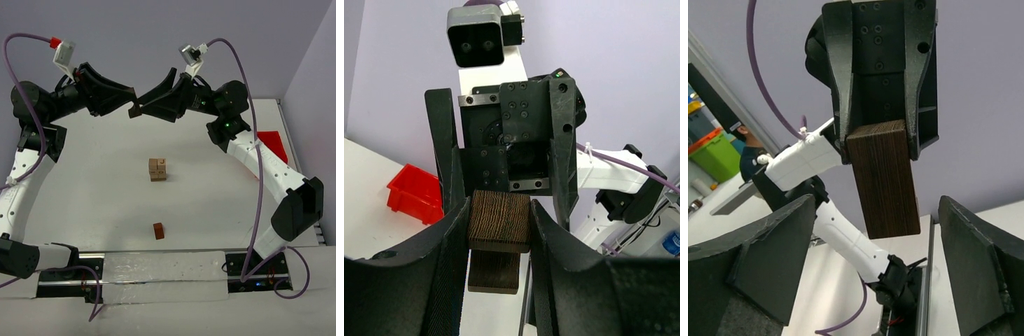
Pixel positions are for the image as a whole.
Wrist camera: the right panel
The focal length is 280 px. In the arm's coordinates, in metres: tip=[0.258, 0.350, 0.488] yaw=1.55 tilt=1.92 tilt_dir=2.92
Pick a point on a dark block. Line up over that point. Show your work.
Dark block: pixel (883, 178)
Going straight down, the gripper lands at: (876, 200)
Gap right in the picture: about 0.010 m
Gap up in the picture: about -0.001 m
Picture right, in the arm's axes = (cos(yaw), sin(yaw)) = (cos(1.55), sin(1.55)) = (0.021, 1.000)
Picture up, in the arm's axes = (-sin(yaw), cos(yaw)) = (-1.000, 0.021)
Move = gap right * picture right + gap up * picture up = 0.010 * (0.021, 1.000) + (-0.001) * (-1.000, 0.021) = (0.001, 0.010) m
Target = tip + move = (0.258, 0.350) + (0.001, 0.010) = (0.259, 0.360) m
Distance to move = sqrt(0.001^2 + 0.010^2) = 0.010 m
Lined up before the move (within 0.02 m)? 0.010 < 0.02, so yes
